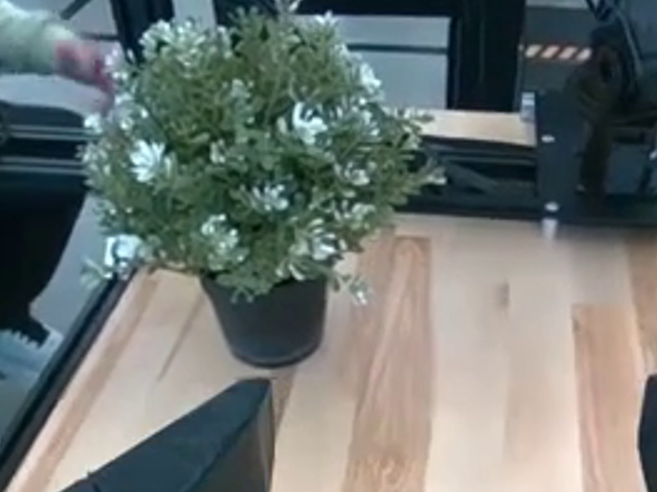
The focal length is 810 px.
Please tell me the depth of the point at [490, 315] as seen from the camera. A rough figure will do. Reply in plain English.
I'd say 555 mm.

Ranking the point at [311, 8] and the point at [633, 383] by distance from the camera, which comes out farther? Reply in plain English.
The more distant is the point at [311, 8].

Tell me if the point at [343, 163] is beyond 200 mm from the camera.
Yes.

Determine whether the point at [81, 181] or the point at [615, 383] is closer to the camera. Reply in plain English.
the point at [615, 383]

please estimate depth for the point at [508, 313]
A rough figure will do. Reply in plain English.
Maybe 553 mm.

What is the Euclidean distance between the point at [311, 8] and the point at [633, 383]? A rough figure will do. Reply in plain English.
I'd say 643 mm.

